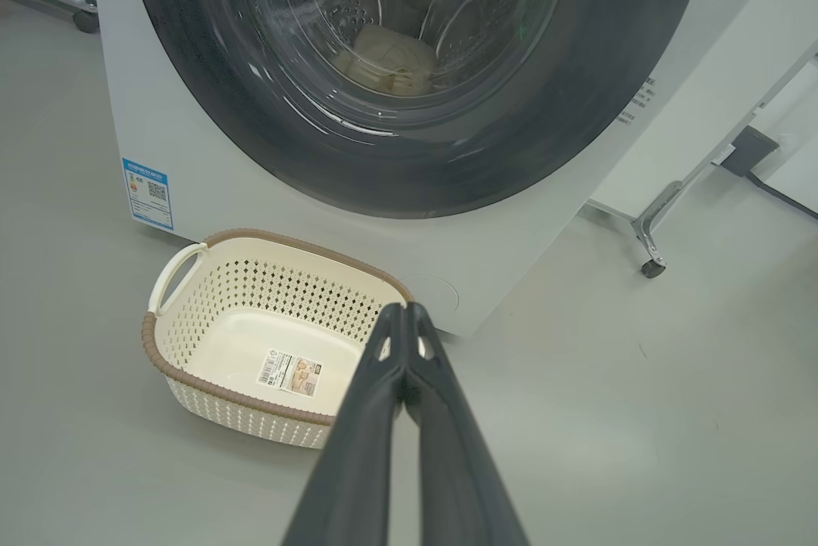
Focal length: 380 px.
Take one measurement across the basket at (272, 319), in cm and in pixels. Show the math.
Actual span ~ 23.9 cm
Opposite edges: (230, 427), (303, 241)
Apparent span = sqrt((303 - 230)**2 + (427 - 241)**2) = 200 px
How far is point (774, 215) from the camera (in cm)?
229.4
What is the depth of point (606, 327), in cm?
86.0
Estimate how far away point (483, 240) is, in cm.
50.6
